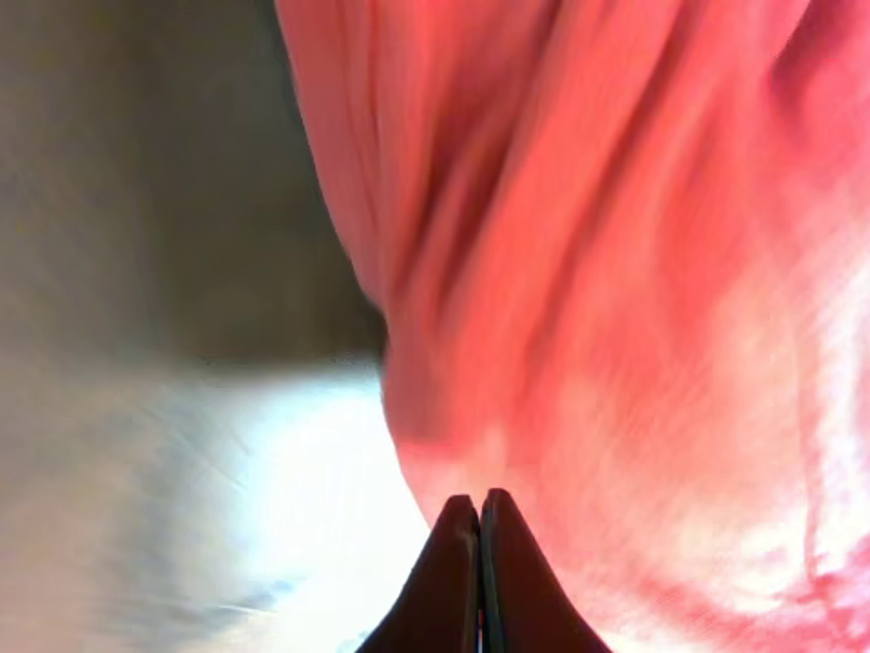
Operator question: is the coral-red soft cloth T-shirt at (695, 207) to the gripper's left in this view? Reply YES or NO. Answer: NO
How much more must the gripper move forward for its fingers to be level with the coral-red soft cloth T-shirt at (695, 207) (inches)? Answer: 2.6
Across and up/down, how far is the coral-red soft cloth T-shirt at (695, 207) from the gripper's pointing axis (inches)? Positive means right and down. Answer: [2.0, -1.5]
